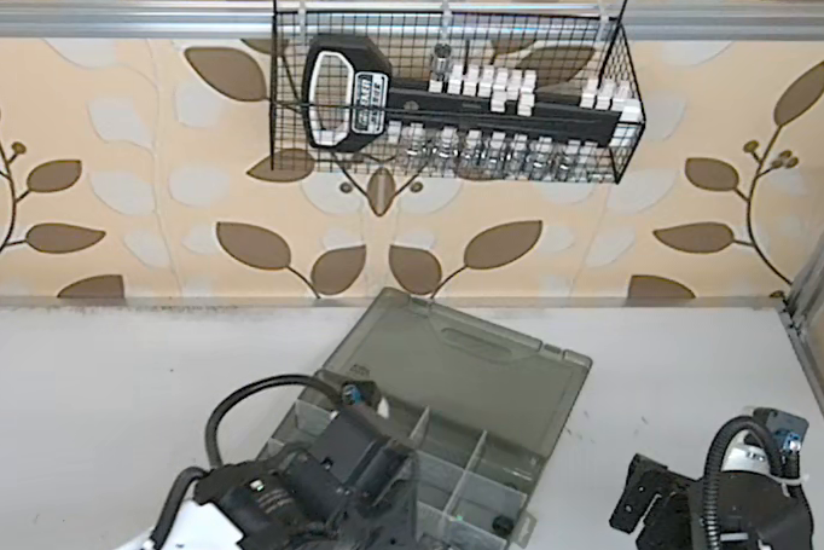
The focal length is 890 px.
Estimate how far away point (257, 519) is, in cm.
56.8
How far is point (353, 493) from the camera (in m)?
0.609
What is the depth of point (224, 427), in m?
0.735
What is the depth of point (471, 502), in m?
1.021
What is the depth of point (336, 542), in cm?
60.1
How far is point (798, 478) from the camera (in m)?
0.623
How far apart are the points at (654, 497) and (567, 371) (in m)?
0.468
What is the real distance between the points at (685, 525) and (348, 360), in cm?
54.3
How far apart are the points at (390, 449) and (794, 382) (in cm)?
77.9
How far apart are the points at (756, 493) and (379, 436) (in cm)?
24.5
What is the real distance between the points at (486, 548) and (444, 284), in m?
0.431
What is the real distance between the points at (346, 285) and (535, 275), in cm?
26.2
